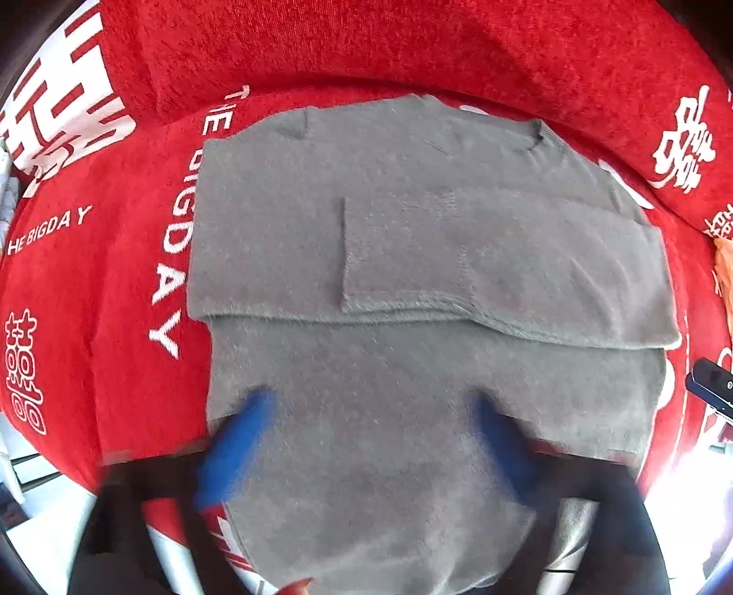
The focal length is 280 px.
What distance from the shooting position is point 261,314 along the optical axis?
0.151 meters

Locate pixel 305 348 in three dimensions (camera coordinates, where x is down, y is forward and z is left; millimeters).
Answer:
(21, 158, 36)

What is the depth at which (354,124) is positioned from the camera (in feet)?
0.621

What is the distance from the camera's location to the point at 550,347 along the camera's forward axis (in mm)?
166

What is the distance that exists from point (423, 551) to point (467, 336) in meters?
0.153

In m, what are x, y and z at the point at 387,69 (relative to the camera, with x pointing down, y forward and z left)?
(-0.213, 0.179, -0.016)

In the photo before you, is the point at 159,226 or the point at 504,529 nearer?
the point at 504,529

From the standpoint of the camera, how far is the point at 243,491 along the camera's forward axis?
143mm

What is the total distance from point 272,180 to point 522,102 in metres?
0.240

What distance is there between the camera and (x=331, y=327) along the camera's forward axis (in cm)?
16.2

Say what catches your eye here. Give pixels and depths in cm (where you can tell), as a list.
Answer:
- grey knit sweater [412, 238]: 16.5 cm
- red backrest [366, 46]

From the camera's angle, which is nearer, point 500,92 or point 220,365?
point 220,365

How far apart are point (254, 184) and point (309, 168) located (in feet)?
0.131

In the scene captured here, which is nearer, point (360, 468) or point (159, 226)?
point (360, 468)

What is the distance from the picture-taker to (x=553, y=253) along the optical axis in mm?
167

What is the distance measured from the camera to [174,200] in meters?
0.184

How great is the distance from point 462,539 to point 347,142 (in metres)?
0.302

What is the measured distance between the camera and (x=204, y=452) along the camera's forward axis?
0.068 metres
